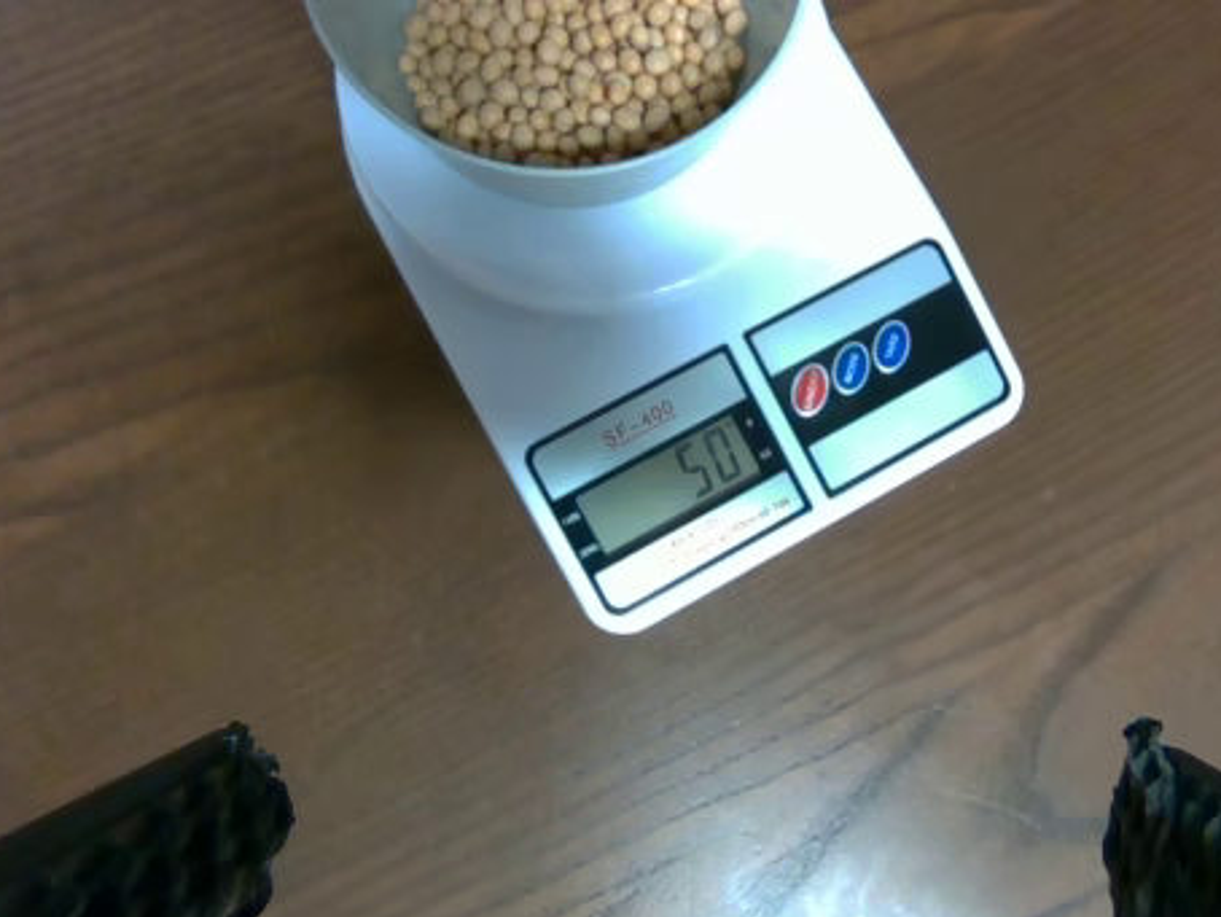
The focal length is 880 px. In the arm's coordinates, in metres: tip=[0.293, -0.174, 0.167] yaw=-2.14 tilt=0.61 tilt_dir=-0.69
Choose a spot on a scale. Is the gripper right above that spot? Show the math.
Scale: at (724, 345)
Spot straight below the gripper: (651, 680)
Error right in the picture ≈ 0.019 m
Error up in the picture ≈ 0.098 m
Picture right, in the arm's axes = (cos(yaw), sin(yaw)) = (cos(-2.14), sin(-2.14)) = (-0.539, -0.842)
Picture up, in the arm's axes = (-sin(yaw), cos(yaw)) = (0.842, -0.539)
Move = error right · picture right + error up · picture up = 0.019 · (-0.539, -0.842) + 0.098 · (0.842, -0.539) = (0.072, -0.069) m
New position = tip + move = (0.293, -0.174) + (0.072, -0.069) = (0.365, -0.243) m
Distance to move = √(0.072² + (-0.069)²) = 0.100 m
Lined up (within 0.02 m)? 0.100 ≥ 0.02, so no
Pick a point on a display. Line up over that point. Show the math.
Display: at (705, 466)
Spot straight below the gripper: (651, 680)
Error right in the picture ≈ 0.014 m
Error up in the picture ≈ 0.063 m
Picture right, in the arm's axes = (cos(yaw), sin(yaw)) = (cos(-2.14), sin(-2.14)) = (-0.539, -0.842)
Picture up, in the arm's axes = (-sin(yaw), cos(yaw)) = (0.842, -0.539)
Move = error right · picture right + error up · picture up = 0.014 · (-0.539, -0.842) + 0.063 · (0.842, -0.539) = (0.045, -0.046) m
New position = tip + move = (0.293, -0.174) + (0.045, -0.046) = (0.338, -0.220) m
Distance to move = √(0.045² + (-0.046)²) = 0.064 m
Already lined up (within 0.02 m)? 0.064 ≥ 0.02, so no
